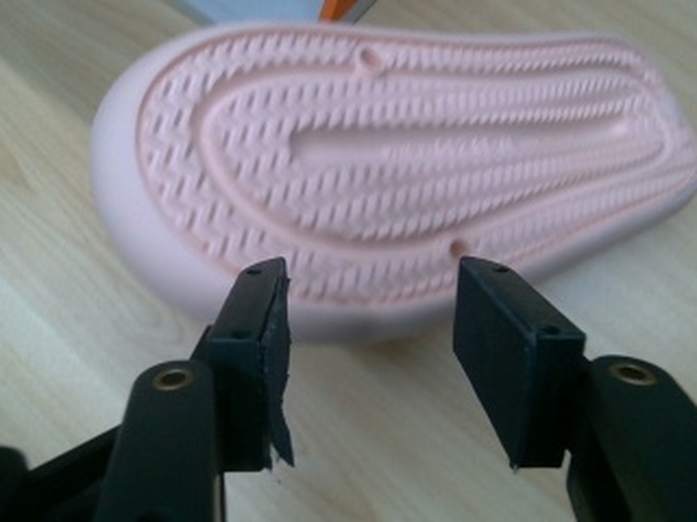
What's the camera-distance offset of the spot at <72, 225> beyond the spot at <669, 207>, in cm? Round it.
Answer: It's 4 centimeters farther away.
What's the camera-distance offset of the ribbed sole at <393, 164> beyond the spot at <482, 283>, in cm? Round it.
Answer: It's 6 centimeters farther away.
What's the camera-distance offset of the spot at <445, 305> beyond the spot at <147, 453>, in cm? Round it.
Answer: It's 9 centimeters farther away.
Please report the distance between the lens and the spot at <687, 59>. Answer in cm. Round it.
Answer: Estimated at 26 centimeters.
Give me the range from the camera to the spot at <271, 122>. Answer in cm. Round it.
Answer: 13 centimeters or so.
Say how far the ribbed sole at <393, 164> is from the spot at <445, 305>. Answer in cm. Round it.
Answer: Estimated: 5 centimeters.
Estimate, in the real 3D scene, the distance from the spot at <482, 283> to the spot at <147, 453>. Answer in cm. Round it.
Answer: About 6 centimeters, straight-line.
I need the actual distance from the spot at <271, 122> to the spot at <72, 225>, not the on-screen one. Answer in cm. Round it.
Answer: They're about 15 centimeters apart.
